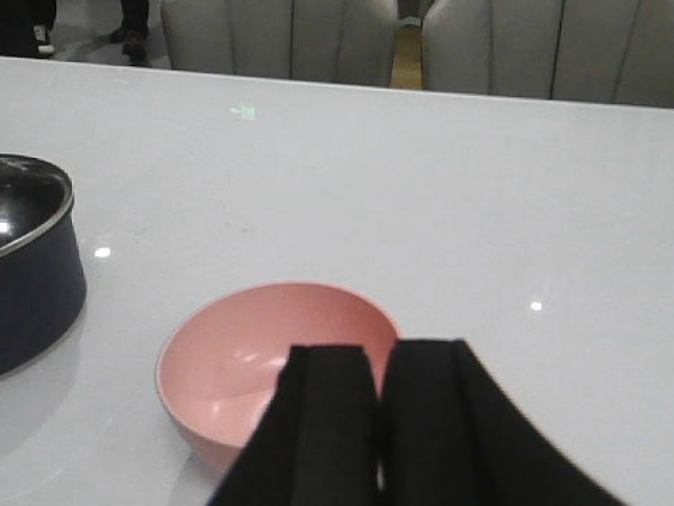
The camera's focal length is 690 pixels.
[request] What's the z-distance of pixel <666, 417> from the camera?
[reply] 41.6 cm.
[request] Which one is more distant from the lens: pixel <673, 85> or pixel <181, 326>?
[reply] My answer is pixel <673, 85>.
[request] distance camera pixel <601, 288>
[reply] About 52.6 cm from the camera.
